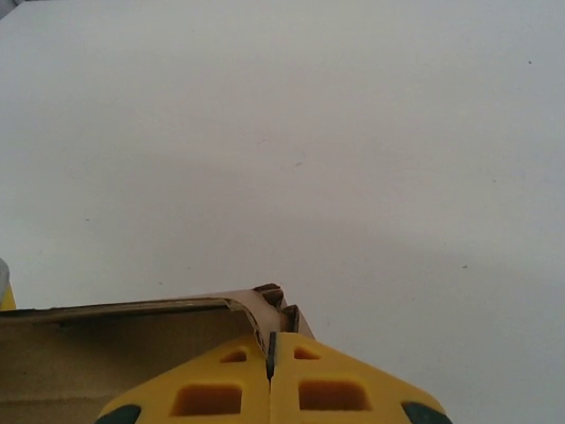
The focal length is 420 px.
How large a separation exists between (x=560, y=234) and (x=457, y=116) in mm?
99

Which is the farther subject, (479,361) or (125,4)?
(125,4)

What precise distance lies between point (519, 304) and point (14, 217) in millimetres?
340

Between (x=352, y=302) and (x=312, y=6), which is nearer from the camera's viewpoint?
(x=352, y=302)

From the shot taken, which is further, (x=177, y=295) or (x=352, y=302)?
(x=177, y=295)

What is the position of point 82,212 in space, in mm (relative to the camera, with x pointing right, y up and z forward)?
(-146, 0, 298)

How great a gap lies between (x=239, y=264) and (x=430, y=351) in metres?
0.110

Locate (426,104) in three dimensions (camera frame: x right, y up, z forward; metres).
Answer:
(0.097, 0.073, 0.280)

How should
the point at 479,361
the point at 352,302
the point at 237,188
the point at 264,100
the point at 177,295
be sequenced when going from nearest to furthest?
1. the point at 479,361
2. the point at 352,302
3. the point at 177,295
4. the point at 237,188
5. the point at 264,100

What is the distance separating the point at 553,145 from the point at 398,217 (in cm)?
9.9

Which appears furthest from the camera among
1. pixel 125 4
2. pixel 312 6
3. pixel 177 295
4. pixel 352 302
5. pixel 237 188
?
pixel 125 4

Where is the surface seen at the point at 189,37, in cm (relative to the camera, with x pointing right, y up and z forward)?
(-9.5, 17.9, 41.7)

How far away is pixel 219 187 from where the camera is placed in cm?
27.9

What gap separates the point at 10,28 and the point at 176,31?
313 mm

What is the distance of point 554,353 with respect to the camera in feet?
0.578

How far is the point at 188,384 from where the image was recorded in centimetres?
7.1

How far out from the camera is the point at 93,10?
0.532 m

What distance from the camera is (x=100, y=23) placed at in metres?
0.498

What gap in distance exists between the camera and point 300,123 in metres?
0.299

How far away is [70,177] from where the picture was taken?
32.5 centimetres

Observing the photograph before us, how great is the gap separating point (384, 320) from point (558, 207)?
0.108m

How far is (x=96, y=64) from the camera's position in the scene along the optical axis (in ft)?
1.425

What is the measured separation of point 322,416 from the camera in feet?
0.203
